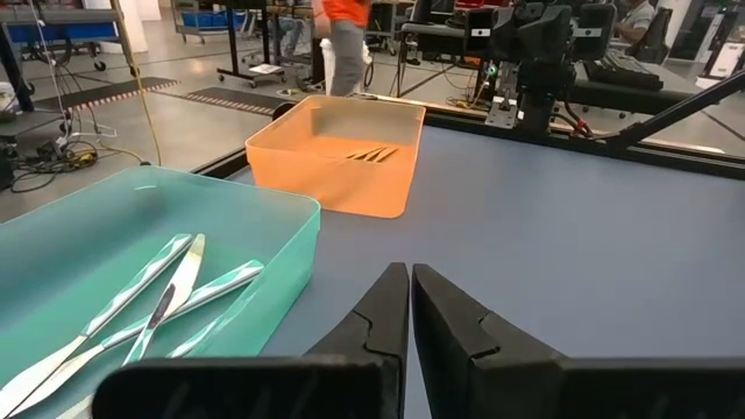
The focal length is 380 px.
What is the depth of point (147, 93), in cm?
376.9
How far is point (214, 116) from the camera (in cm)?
328.5
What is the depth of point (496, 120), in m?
0.70
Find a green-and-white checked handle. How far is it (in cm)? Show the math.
Location: (179, 242)
Opposite edges: (86, 335), (187, 234)
Span in pixels = √((187 − 86)² + (335 − 234)²) = 143 px
Actual span ≈ 11.5 cm
Distance = focal length × actual span ÷ span in pixels = 380 × 11.5 ÷ 143 = 30.6 cm
